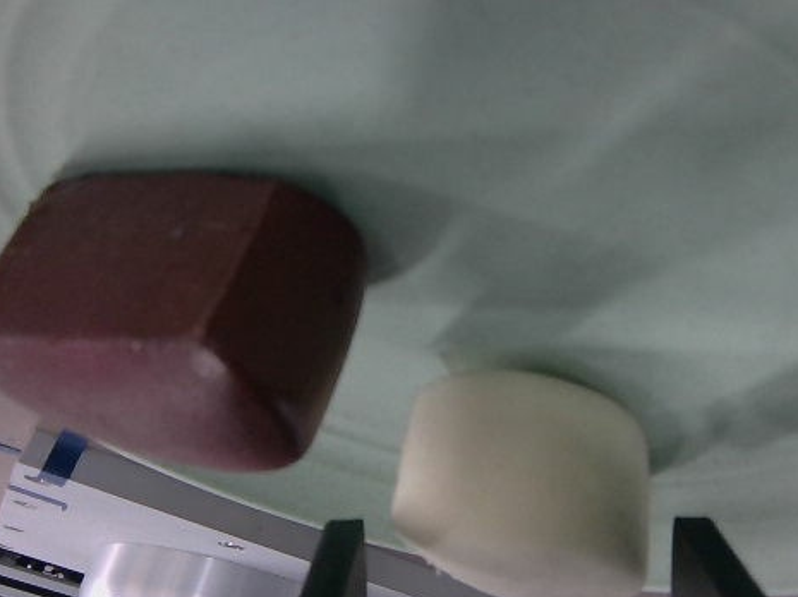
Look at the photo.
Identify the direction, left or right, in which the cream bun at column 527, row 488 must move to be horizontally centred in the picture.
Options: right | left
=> left
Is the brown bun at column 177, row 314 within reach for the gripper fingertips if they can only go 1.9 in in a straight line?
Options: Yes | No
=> No
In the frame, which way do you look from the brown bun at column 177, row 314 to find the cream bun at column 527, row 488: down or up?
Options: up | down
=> down
